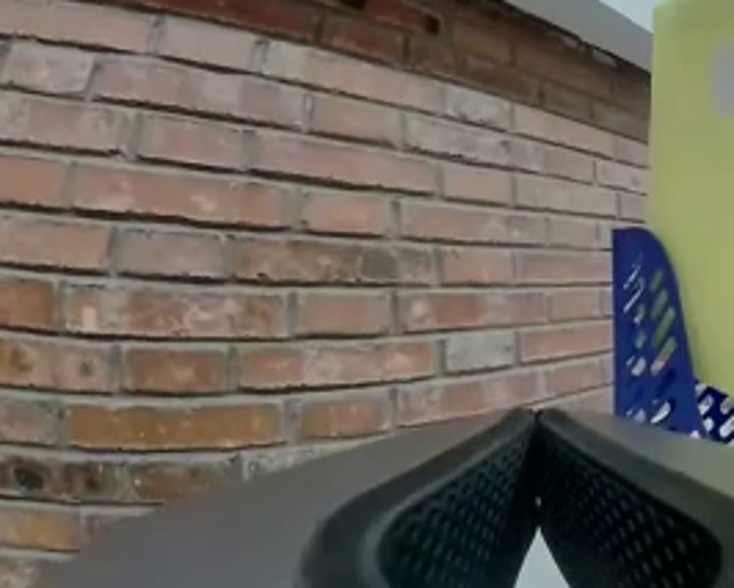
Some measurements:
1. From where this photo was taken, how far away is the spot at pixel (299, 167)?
Around 48.3 cm.
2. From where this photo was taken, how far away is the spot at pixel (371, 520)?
Around 7.2 cm.
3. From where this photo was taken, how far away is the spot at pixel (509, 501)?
Around 9.7 cm.
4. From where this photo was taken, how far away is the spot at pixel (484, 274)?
Around 55.6 cm.
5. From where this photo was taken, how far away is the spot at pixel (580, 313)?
Around 60.8 cm.
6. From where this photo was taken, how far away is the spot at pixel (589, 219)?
Around 61.2 cm.
